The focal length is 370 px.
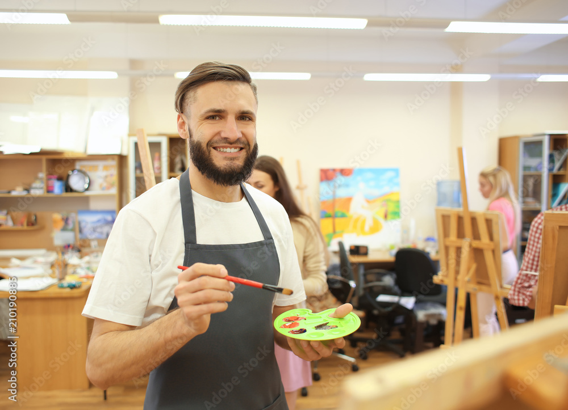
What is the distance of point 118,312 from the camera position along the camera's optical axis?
3.43 feet

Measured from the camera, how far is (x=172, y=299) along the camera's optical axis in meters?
1.13

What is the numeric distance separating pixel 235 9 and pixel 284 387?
4730mm

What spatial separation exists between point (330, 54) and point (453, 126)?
7.85 feet

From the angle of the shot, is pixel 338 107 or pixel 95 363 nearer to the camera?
pixel 95 363

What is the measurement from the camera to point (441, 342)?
4184 mm

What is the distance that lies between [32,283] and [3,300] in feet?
4.02

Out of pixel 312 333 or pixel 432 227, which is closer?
pixel 312 333

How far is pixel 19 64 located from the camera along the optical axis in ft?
18.6

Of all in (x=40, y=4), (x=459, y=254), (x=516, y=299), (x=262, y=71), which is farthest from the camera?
(x=262, y=71)

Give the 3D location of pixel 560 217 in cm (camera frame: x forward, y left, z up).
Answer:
(153, -115, -5)

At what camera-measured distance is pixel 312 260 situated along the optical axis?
251 cm

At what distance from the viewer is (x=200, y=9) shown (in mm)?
4988

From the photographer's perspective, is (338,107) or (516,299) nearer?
(516,299)

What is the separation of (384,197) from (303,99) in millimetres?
2080

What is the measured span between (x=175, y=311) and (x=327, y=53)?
5789mm

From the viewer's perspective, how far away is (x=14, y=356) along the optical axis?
3.43 meters

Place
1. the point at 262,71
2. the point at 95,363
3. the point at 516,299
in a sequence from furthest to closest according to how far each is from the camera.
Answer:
the point at 262,71
the point at 516,299
the point at 95,363

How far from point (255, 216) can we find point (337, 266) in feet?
13.1

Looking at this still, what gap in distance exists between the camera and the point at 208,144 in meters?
1.22

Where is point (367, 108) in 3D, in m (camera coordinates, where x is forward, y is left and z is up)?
(6.11, -1.39, 1.60)

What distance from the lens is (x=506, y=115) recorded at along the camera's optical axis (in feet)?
20.3

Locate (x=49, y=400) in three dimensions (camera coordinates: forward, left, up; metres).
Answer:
(3.23, 2.06, -1.72)
